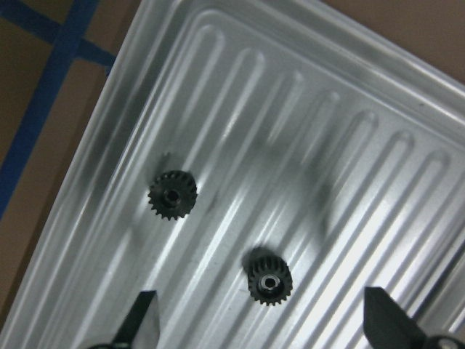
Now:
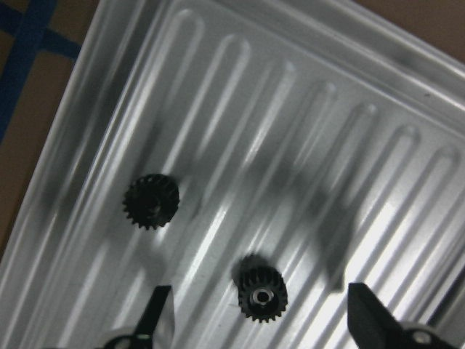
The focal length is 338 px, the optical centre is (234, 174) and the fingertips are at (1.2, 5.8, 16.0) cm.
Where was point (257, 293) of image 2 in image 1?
[264, 279]
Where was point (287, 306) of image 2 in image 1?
[292, 291]
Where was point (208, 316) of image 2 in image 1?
[220, 300]
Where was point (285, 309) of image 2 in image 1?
[290, 294]
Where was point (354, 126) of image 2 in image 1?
[356, 131]
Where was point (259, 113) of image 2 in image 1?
[271, 118]
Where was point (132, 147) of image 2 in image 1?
[156, 146]
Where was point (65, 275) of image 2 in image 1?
[91, 260]
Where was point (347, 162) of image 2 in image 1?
[349, 163]
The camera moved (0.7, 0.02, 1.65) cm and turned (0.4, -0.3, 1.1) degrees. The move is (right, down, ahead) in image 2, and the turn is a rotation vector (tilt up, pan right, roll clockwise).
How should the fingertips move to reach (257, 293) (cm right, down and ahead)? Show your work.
In image 1: (264, 279)
Lens distortion: small
With the camera's turn undone = (264, 279) rotated by (-0.4, 0.3, -1.1) degrees = (268, 281)
Shift in y = 281 - 293 = -12 px
Pixels from centre = 281 - 174 = 107 px
Depth = (focal length * move down - pixels from centre * move ahead) / shift = (338 * 0.02 - 107 * 1.65) / (-12) = (6.76 - 176.55) / (-12) = -169.79 / (-12) = 14.1 cm
Right of the camera = (x - centre x) * depth / focal length = (257 - 234) * 14.1 / 338 = 1.0 cm
Down from the camera = (y - centre y) * depth / focal length = (293 - 174) * 14.1 / 338 = 5.0 cm
From the fingertips = (right, down, depth) - fingertips = (1.0, 5.0, 14.1) - (1.2, 5.8, 16.0) = (-0.2, -0.8, -1.9) cm
Between the fingers? yes
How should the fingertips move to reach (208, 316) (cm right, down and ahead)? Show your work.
In image 1: (220, 300)
Lens distortion: small
With the camera's turn undone = (220, 300) rotated by (-0.4, 0.3, -1.1) degrees = (224, 303)
Shift in x = 224 - 208 = 16 px
Pixels from centre = 224 - 234 = -10 px
Depth = (focal length * move right - pixels from centre * move ahead) / shift = (338 * 0.7 - (-10) * 1.65) / 16 = (236.6 - (-16.5)) / 16 = 253.1 / 16 = 15.8 cm
Right of the camera = (x - centre x) * depth / focal length = (208 - 234) * 15.8 / 338 = -1.2 cm
Down from the camera = (y - centre y) * depth / focal length = (316 - 174) * 15.8 / 338 = 6.6 cm
From the fingertips = (right, down, depth) - fingertips = (-1.2, 6.6, 15.8) - (1.2, 5.8, 16.0) = (-2.4, 0.8, -0.2) cm
Between the fingers? maybe
